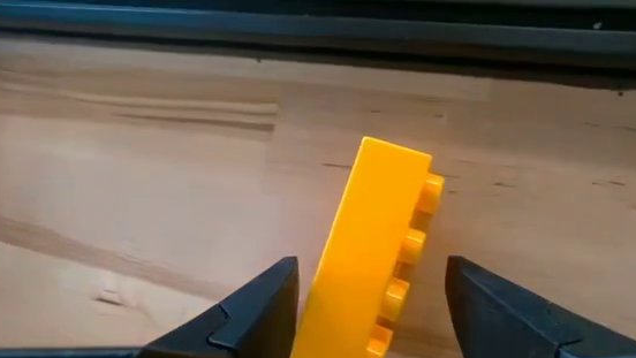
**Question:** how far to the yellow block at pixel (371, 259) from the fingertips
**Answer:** 1.1 cm from the fingertips.

